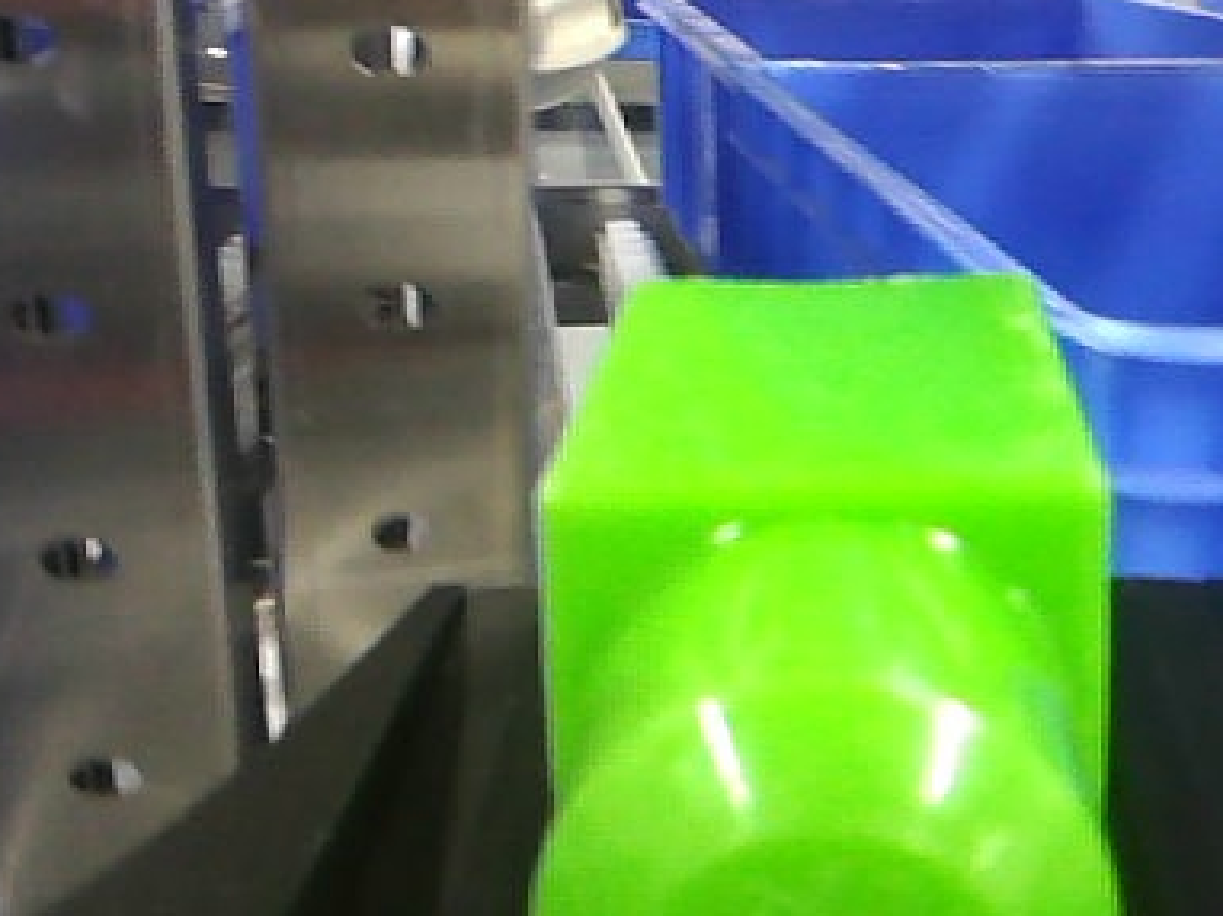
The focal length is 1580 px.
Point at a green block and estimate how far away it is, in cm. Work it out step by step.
Location: (824, 498)
Endpoints: (549, 675), (1106, 675)
Span in pixels = 1106 − 549 = 557 px
Actual span ≈ 3.2 cm
Depth = focal length × actual span ÷ span in pixels = 1580 × 3.2 ÷ 557 = 9.1 cm
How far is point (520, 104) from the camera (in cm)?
28.8
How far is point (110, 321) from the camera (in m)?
0.280
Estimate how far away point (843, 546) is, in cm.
8.9
